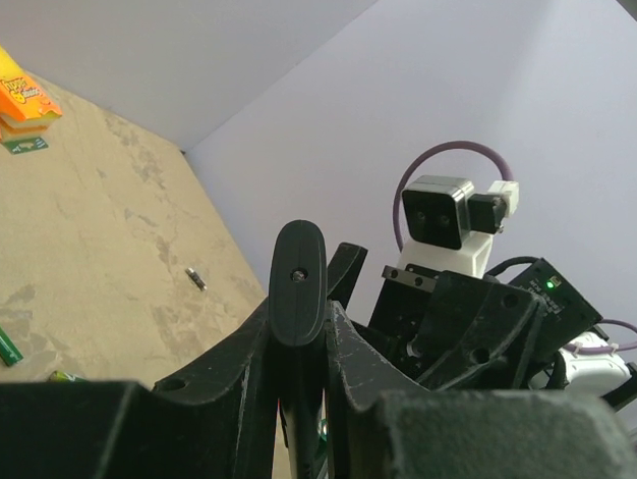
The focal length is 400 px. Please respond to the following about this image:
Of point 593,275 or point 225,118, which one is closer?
point 593,275

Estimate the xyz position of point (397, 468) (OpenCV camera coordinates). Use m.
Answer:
(0.007, 0.020, 0.034)

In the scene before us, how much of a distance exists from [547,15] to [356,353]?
3.209ft

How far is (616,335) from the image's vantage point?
708 millimetres

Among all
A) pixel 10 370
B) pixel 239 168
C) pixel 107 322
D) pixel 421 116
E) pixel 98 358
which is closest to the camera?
pixel 10 370

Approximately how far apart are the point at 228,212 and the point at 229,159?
0.429ft

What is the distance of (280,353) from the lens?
97 millimetres

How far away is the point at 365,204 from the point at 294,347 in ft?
2.605

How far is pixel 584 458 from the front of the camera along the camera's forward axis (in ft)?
0.097

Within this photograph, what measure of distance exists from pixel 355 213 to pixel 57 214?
1.865 feet

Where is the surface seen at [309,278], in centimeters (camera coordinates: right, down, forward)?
(-0.2, 1.0, 10.2)

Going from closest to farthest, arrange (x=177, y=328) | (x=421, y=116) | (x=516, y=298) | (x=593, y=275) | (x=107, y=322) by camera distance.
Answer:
(x=516, y=298)
(x=107, y=322)
(x=177, y=328)
(x=593, y=275)
(x=421, y=116)

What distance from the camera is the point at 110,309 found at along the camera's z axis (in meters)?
0.441

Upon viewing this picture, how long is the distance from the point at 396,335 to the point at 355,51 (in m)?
0.823

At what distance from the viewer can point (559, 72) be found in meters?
0.787

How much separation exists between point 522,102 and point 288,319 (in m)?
0.876

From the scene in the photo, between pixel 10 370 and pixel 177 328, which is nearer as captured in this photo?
pixel 10 370

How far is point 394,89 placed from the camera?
0.880m

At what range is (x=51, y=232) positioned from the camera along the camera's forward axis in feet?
1.423

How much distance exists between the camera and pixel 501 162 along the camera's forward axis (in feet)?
0.942

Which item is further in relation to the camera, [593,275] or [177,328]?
[593,275]

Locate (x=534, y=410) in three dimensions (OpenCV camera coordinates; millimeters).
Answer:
(18, 14, 32)

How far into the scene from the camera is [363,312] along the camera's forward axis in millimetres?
852
